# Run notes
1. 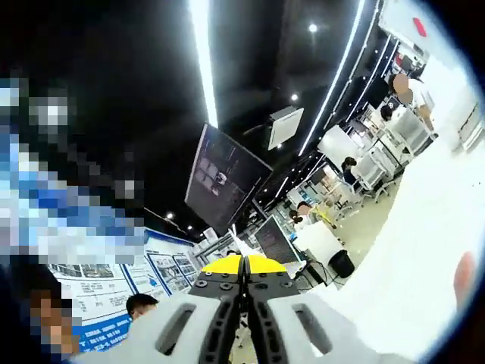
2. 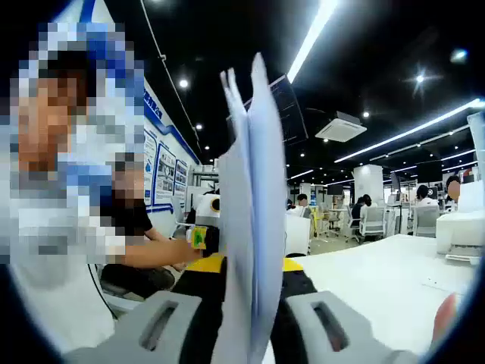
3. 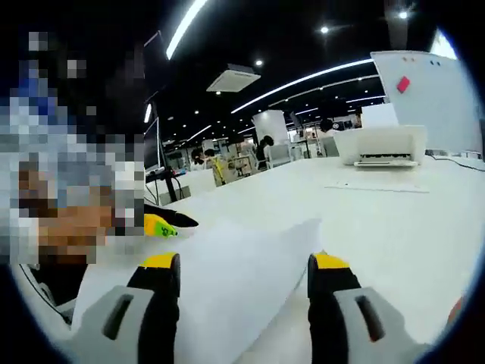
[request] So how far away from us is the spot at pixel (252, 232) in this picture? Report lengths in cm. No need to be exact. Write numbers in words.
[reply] twenty-five centimetres
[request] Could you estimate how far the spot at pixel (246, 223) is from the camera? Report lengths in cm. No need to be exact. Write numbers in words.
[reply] twenty-nine centimetres
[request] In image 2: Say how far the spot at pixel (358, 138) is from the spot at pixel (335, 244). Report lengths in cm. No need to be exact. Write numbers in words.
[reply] two hundred eighty-eight centimetres
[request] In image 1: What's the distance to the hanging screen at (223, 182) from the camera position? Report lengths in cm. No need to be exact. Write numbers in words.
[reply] seventy-five centimetres
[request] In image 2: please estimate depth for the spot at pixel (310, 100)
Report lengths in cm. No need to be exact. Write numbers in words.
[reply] two hundred fifty-four centimetres
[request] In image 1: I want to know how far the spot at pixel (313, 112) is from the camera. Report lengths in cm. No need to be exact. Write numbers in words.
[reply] three hundred ninety-seven centimetres
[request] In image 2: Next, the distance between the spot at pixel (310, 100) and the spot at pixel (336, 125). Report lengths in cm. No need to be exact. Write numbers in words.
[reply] seventy-nine centimetres
